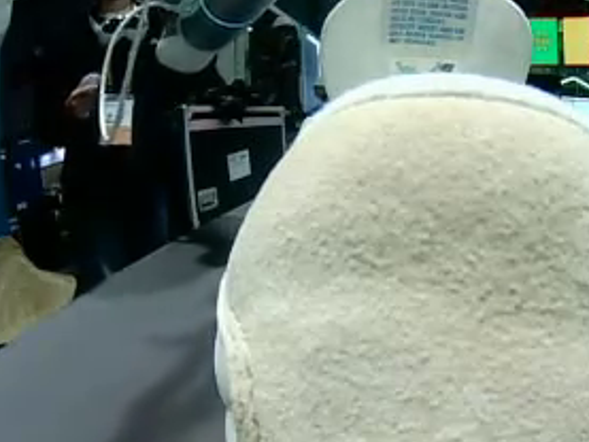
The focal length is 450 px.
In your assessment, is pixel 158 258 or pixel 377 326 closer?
pixel 377 326

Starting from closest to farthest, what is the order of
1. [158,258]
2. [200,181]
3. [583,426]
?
[583,426]
[158,258]
[200,181]

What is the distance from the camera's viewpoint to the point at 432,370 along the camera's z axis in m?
0.053

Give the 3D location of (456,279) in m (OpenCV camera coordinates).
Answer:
(0.021, 0.007, 0.055)

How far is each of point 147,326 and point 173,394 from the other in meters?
0.109

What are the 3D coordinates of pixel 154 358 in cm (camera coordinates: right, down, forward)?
(-9.1, 7.8, 26.3)

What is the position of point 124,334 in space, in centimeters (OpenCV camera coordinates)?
(-12.7, 7.4, 30.6)

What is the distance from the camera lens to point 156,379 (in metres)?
0.236

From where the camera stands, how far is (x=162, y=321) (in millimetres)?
320

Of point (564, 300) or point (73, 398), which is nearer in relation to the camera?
point (564, 300)

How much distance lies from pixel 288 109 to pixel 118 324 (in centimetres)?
299.8

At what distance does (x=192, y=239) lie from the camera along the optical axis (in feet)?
1.964

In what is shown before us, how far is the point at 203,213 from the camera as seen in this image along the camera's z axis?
227.2 cm

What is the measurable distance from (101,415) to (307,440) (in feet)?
0.633

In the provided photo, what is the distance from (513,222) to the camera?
0.179 ft

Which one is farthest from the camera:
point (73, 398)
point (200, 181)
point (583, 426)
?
point (200, 181)

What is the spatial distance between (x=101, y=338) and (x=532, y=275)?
1.042ft

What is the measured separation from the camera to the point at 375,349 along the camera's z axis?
0.185ft

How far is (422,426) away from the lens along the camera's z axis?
5.2 cm

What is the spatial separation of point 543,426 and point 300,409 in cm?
3.3

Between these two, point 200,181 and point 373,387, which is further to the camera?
point 200,181

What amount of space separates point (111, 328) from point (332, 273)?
1.013 ft

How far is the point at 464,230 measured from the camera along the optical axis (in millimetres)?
56
